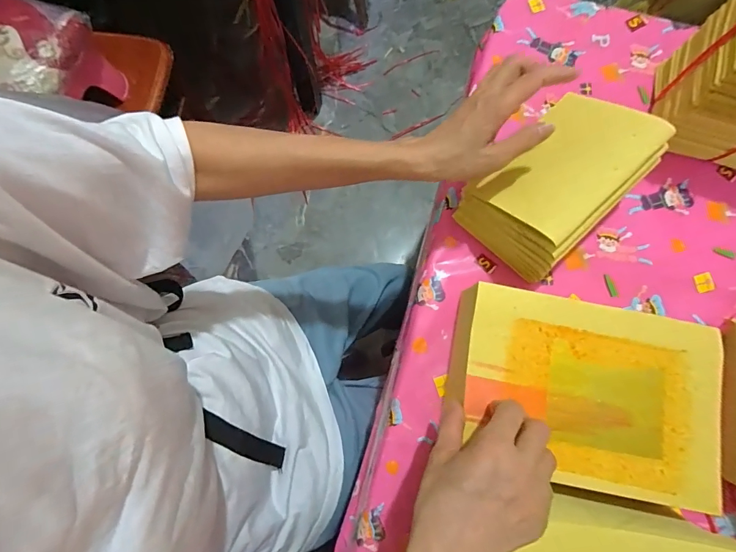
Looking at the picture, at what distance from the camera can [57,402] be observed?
195 mm

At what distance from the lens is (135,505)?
0.224m

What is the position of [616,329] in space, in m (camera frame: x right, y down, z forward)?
(0.229, 0.049, 0.362)

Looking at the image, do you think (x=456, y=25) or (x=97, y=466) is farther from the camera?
(x=456, y=25)

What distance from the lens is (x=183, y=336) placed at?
457mm

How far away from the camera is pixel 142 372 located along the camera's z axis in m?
0.256

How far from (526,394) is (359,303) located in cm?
37.0

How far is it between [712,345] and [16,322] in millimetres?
517

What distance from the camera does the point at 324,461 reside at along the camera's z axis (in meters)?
0.520

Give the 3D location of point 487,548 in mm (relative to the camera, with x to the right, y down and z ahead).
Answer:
(76, 172, 248)

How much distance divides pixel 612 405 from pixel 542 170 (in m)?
0.227

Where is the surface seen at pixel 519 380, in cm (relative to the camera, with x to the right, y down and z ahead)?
(13.7, 9.4, 35.3)

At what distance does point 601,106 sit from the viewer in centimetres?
38.8

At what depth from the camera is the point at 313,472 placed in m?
0.512

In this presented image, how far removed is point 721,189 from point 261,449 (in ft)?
2.014

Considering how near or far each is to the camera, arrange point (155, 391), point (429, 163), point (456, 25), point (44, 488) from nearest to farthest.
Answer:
point (44, 488)
point (155, 391)
point (429, 163)
point (456, 25)

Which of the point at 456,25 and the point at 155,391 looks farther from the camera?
the point at 456,25

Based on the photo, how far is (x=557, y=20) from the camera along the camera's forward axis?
504 mm

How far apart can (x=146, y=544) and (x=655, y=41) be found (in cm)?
71.1

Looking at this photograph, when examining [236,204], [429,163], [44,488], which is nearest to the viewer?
[44,488]

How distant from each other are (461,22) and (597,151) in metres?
1.237

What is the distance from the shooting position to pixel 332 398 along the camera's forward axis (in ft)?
1.924

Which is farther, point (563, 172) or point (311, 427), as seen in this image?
point (311, 427)
